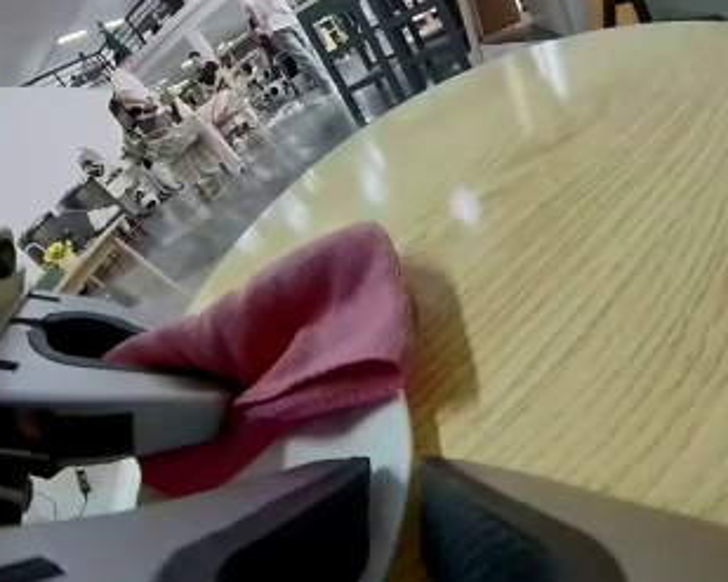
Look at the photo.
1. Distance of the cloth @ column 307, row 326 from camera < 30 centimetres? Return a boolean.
True
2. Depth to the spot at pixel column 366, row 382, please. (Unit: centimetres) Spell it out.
Twelve centimetres.
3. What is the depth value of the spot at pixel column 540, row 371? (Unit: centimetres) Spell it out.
Eleven centimetres.
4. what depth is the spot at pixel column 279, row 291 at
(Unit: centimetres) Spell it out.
Fifteen centimetres.
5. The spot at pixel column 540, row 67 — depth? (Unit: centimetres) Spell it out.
Twenty-five centimetres.
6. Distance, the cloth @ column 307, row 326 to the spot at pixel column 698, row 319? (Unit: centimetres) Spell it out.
Fifteen centimetres.
